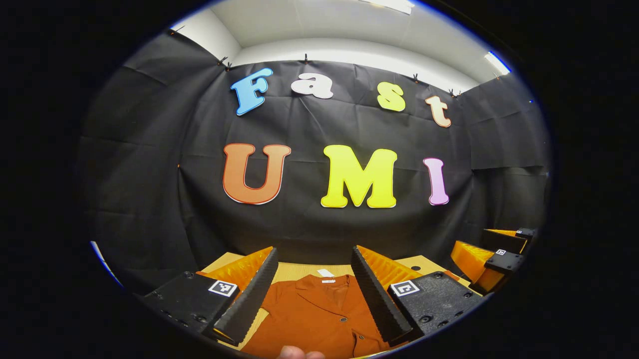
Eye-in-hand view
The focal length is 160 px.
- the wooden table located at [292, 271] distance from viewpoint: 60.2 centimeters
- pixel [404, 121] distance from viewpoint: 70.1 centimeters
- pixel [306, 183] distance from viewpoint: 66.7 centimeters
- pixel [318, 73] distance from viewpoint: 73.1 centimeters
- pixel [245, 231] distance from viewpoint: 64.8 centimeters
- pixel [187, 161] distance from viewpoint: 62.6 centimeters
